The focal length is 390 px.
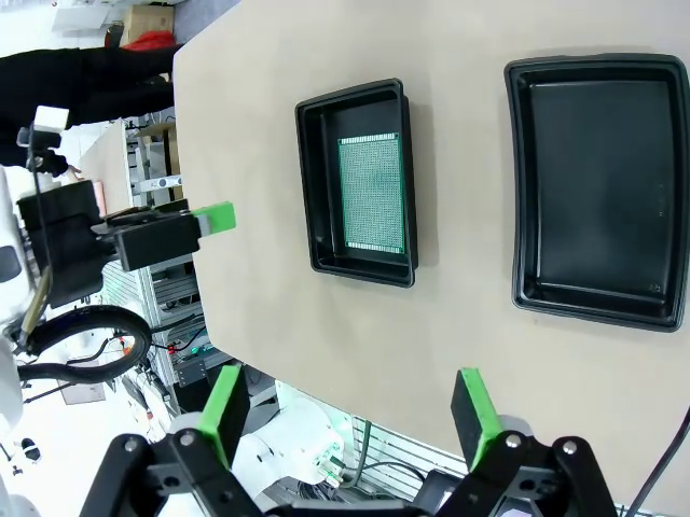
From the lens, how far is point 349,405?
500 millimetres

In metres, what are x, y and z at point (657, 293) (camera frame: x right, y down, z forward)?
(0.236, 0.018, 0.223)

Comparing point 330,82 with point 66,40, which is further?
point 66,40

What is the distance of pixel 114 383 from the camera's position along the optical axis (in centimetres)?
227.0

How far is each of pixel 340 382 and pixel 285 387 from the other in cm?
38.1

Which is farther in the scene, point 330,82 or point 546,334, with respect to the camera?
point 330,82

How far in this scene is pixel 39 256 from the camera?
0.200 m

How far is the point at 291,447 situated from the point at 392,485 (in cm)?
22.2

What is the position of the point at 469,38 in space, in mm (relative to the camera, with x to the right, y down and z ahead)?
(107, -198, 277)

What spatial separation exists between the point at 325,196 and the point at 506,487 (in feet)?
1.243

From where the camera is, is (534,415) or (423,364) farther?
(423,364)

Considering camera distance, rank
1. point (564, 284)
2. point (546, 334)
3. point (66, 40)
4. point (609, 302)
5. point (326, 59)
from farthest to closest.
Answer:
point (66, 40)
point (326, 59)
point (546, 334)
point (564, 284)
point (609, 302)

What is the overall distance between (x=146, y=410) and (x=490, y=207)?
7.073 ft

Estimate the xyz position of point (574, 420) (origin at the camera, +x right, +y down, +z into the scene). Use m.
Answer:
(0.212, 0.140, 0.293)

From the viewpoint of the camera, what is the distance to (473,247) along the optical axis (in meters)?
0.331

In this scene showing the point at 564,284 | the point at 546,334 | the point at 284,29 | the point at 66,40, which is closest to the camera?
the point at 564,284

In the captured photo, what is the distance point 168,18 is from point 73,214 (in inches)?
108.89

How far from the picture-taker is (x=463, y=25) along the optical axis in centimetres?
27.6

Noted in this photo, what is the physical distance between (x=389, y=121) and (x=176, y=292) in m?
2.037

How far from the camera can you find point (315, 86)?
40.5 cm

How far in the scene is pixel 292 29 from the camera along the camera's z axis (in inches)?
15.91

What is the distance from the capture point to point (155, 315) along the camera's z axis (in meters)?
1.566

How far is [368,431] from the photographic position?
63.7cm
